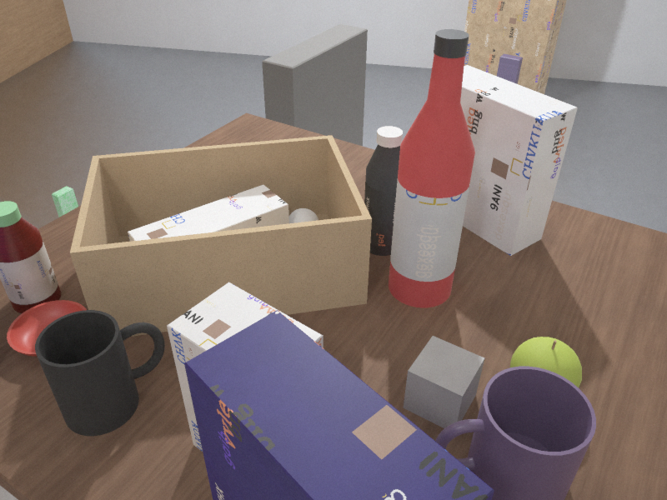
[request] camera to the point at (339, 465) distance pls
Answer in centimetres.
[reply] 27.6
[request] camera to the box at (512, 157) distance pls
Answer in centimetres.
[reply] 70.2
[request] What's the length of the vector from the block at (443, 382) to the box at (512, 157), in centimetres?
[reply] 31.2
